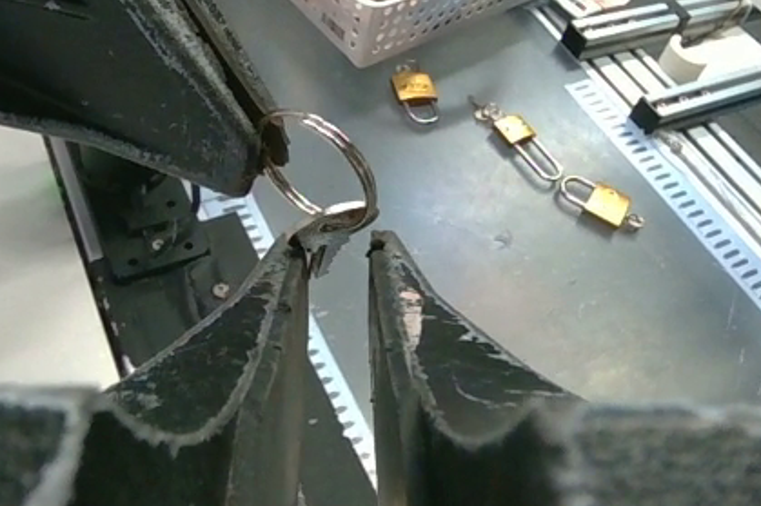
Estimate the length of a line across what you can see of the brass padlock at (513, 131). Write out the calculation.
Physical size ≈ 9.4 cm
Opposite edges: (485, 105), (562, 177)
Size in the image = √((562 - 485)² + (177 - 105)²) = 105 px
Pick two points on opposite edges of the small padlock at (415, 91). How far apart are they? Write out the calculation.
Physical size ≈ 6.0 cm
Opposite edges: (403, 66), (431, 123)
Size in the image = √((431 - 403)² + (123 - 66)²) = 64 px
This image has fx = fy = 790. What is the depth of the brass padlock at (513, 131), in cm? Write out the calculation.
Depth = focal length · physical size / size in the image = 790 · 9.4 / 105 = 70.7 cm
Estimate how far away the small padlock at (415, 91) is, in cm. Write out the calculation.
Depth = focal length · physical size / size in the image = 790 · 6.0 / 64 = 74.1 cm
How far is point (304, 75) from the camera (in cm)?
71.0
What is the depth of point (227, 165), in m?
0.123
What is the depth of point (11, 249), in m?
0.542
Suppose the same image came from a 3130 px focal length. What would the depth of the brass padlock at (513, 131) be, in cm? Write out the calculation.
Depth = focal length · physical size / size in the image = 3130 · 9.4 / 105 = 280.2 cm
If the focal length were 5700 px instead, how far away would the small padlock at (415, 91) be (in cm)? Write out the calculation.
Depth = focal length · physical size / size in the image = 5700 · 6.0 / 64 = 534.4 cm
